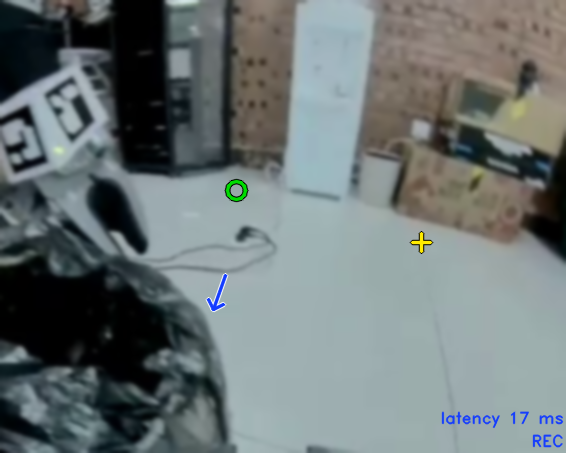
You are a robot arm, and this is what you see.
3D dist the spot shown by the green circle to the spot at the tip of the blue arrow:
908 mm
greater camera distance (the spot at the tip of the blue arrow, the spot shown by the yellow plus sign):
the spot shown by the yellow plus sign
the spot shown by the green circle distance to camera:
1468 mm
